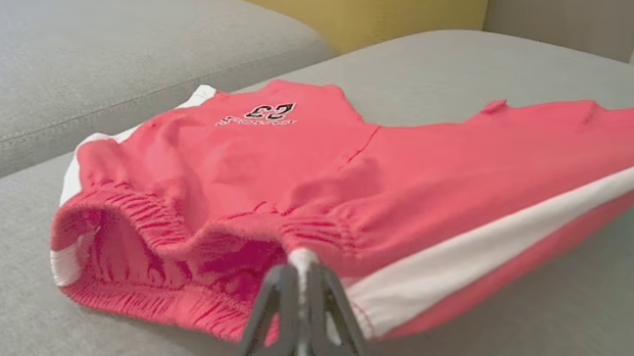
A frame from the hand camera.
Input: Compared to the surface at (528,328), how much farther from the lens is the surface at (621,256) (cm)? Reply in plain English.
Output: 4.6 centimeters.
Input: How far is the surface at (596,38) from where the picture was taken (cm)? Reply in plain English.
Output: 87.3 centimeters from the camera.
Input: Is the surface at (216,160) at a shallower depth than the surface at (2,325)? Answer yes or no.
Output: no
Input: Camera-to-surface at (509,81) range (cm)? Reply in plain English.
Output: 48.6 centimeters from the camera.
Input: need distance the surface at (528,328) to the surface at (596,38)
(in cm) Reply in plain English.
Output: About 80.6 centimeters.
